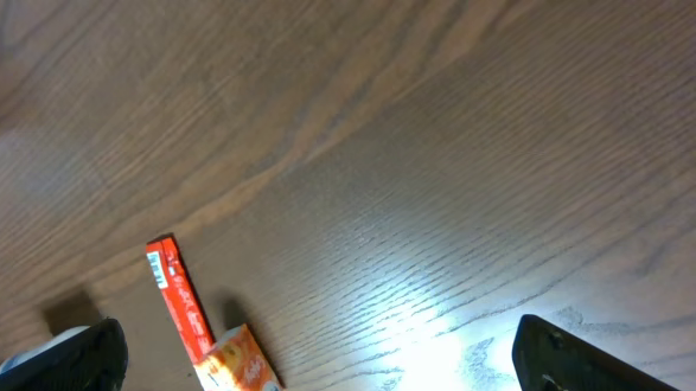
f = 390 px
> which way should the gripper go, right or left, to give the red packet at x=172, y=279 more room?
right
> right or left: gripper position relative to the small crinkled packet at x=236, y=373 in the photo?
right
> As seen in this image, should the gripper go up or down to move away from the small crinkled packet at x=236, y=373?
up
> The small crinkled packet at x=236, y=373 doesn't move. Which direction in the frame, up or down, does the red packet at x=172, y=279 have to travel to reach it?
down
